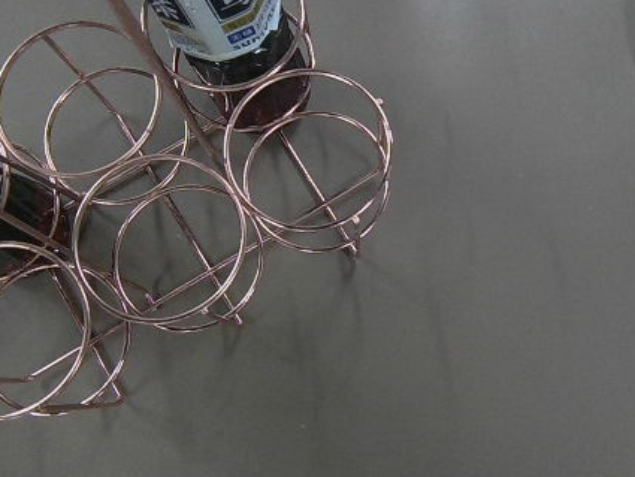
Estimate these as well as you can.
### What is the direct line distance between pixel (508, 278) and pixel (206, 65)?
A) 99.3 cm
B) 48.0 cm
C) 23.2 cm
C

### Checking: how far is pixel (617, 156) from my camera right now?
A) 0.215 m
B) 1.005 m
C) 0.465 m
C

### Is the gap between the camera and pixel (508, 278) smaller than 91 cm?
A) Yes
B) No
A

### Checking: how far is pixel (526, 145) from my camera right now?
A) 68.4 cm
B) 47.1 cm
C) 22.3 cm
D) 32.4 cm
B

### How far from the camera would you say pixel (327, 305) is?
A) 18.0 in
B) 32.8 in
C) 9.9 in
A

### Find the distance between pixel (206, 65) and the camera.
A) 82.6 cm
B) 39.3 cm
B

